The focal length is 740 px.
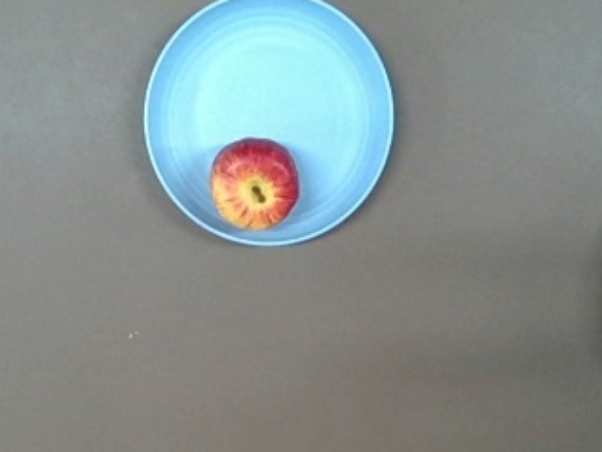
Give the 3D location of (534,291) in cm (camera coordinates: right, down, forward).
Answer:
(20.2, 5.8, 64.8)

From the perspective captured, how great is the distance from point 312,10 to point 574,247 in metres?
0.297

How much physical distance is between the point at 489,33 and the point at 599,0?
9.1 cm

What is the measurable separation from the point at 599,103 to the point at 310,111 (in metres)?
0.240

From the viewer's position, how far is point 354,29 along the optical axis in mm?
598

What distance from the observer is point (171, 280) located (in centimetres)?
63.2

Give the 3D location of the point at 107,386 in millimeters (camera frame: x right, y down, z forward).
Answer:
(-173, 143, 637)

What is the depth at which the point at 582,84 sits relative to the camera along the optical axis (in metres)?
0.635

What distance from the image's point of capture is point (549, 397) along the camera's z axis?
65.7 centimetres

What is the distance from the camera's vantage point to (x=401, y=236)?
0.639 m

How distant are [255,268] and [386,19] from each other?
0.752ft

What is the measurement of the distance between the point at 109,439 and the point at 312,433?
0.605 ft

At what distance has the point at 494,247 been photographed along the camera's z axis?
0.643 meters

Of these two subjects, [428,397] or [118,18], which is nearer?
[118,18]

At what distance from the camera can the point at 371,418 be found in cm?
65.1

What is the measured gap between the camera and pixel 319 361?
2.113 feet

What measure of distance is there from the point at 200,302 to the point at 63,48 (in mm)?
238

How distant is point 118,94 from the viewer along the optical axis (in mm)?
617

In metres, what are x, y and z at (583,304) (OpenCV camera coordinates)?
(0.247, 0.070, 0.651)
